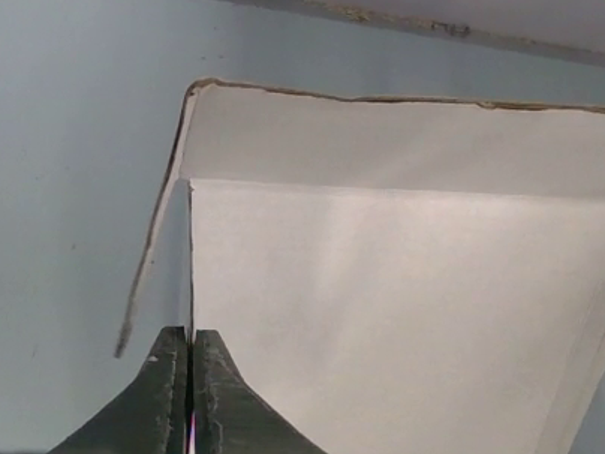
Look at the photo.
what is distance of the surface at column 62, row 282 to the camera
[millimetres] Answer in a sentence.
From where the picture was taken, the surface at column 62, row 282 is about 363 mm away.

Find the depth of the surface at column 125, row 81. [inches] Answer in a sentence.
Seen from the camera, the surface at column 125, row 81 lies at a depth of 17.4 in.

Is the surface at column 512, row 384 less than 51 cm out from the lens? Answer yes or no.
Yes

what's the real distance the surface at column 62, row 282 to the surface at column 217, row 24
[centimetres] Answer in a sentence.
distance from the surface at column 62, row 282 to the surface at column 217, row 24 is roughly 23.6 cm

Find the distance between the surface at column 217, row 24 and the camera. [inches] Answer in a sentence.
From where the picture was taken, the surface at column 217, row 24 is about 19.3 in away.

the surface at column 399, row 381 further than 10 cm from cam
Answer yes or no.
Yes

